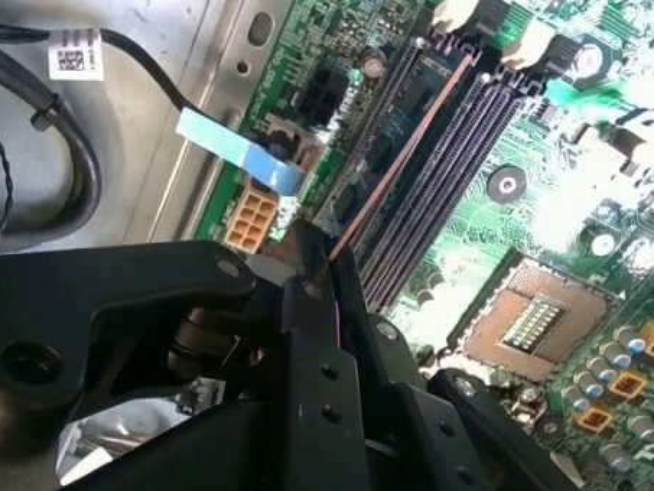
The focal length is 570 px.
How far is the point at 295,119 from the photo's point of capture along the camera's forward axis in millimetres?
162

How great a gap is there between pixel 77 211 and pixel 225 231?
2.05 inches

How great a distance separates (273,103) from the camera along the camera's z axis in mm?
162

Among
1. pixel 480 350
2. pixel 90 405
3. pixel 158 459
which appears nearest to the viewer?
pixel 158 459

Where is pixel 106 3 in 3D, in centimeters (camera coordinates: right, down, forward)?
(-6.2, -6.8, 16.1)

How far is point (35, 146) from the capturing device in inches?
6.97

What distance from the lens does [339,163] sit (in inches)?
6.65

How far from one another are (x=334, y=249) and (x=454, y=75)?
0.056 meters

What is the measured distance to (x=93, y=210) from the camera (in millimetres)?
182

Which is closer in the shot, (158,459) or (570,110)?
(158,459)

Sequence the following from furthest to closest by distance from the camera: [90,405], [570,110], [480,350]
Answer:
[480,350] → [570,110] → [90,405]

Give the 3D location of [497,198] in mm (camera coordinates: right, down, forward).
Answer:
(52, -14, 179)

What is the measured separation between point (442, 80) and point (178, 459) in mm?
122

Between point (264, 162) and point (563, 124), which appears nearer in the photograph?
point (264, 162)

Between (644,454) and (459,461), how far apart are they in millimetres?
193

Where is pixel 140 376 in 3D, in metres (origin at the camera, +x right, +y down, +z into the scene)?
(-0.034, 0.024, 0.101)

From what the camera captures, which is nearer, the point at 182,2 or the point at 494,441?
the point at 494,441

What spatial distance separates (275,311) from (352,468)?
46 mm

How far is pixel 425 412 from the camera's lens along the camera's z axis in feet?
0.308

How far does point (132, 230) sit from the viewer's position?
0.627 ft

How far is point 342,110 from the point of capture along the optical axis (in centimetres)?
16.2

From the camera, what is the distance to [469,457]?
8.7 cm

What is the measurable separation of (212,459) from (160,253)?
0.043m
